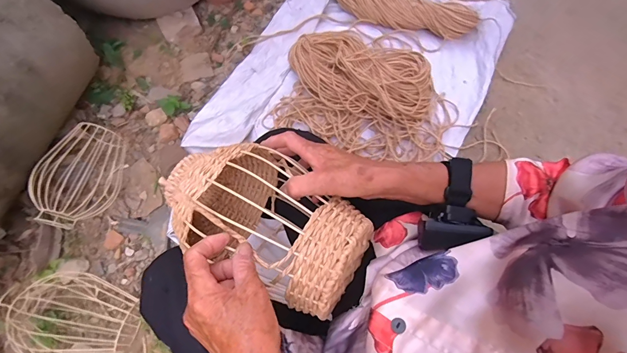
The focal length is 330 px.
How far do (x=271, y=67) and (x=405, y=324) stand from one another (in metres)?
0.958

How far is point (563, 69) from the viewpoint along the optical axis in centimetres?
111.3

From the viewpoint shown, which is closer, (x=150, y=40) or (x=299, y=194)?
(x=299, y=194)

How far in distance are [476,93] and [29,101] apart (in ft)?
3.797

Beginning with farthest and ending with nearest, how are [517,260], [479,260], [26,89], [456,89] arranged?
[456,89], [26,89], [479,260], [517,260]

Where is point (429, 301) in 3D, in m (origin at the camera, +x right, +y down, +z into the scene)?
(0.100, 0.108, 0.290)

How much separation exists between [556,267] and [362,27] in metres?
1.087

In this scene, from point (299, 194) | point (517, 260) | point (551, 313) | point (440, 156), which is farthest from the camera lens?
point (440, 156)

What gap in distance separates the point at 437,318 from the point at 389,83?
2.590 feet

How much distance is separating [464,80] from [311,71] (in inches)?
19.25

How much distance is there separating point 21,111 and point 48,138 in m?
0.118

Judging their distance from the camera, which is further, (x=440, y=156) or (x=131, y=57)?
(x=131, y=57)

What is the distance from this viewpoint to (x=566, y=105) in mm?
1041

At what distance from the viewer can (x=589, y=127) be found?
1009 millimetres

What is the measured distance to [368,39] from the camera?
1130 mm

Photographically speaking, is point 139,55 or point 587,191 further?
point 139,55

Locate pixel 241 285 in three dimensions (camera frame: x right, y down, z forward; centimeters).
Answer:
(-6.2, 9.5, 29.0)

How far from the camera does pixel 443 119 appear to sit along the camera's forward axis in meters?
1.008

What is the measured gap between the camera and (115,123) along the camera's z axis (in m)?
1.000

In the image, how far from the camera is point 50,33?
72.1cm

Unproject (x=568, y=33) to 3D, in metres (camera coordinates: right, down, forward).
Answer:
(0.885, -0.497, 1.163)

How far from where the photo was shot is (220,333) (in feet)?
0.875

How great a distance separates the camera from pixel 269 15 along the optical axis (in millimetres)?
1163
